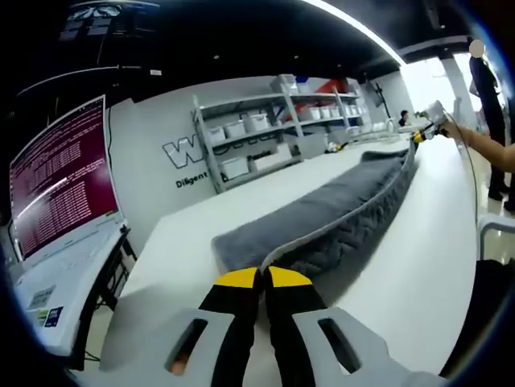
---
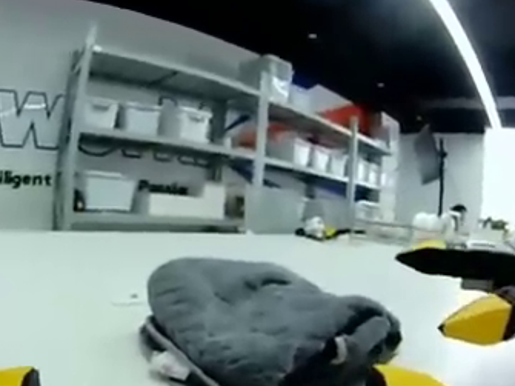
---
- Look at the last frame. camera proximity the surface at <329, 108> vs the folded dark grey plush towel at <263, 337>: the folded dark grey plush towel at <263, 337>
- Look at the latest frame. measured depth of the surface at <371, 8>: 2.63 m
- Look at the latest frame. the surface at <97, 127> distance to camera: 1.99 m
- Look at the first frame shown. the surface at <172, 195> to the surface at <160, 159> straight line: 0.60 m
